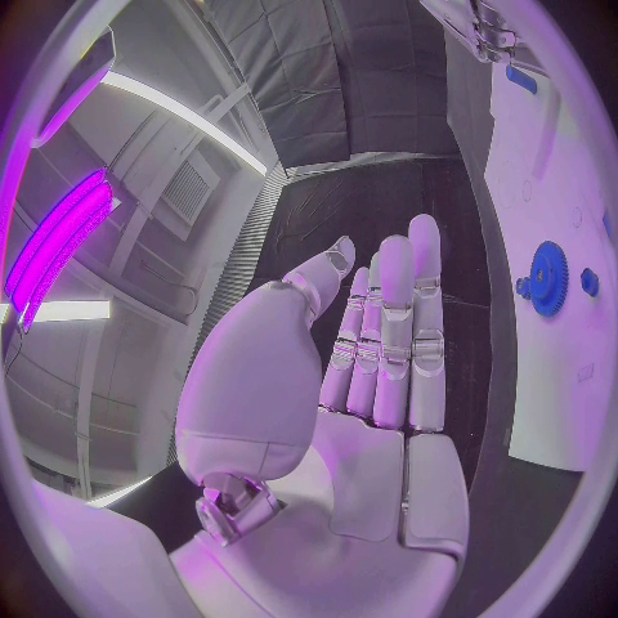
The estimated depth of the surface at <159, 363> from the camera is 1.087 m.
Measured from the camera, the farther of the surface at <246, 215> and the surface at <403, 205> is the surface at <246, 215>.
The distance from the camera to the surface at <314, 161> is 1.132 m.
